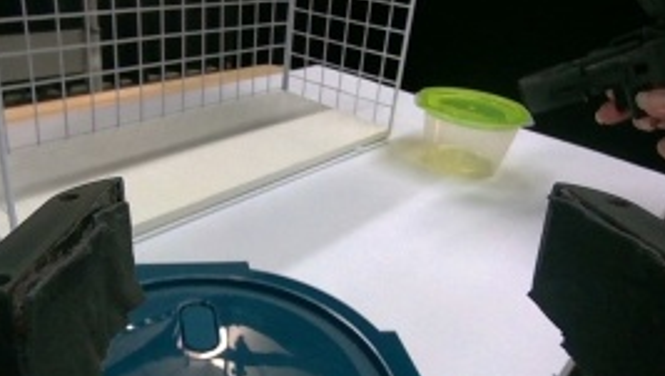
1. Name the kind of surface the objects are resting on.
A smooth white tabletop
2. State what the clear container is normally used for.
Storing food
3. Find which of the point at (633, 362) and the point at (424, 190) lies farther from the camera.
the point at (424, 190)
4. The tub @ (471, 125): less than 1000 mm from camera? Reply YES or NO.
YES
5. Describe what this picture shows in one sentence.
Two dark gripper fingers frame a white surface with a blue plastic lid in front, a clear container with a green lid, and a white wire rack, while a hand holds a dark device at the right.
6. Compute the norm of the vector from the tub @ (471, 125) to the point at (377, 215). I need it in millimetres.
about 130 mm
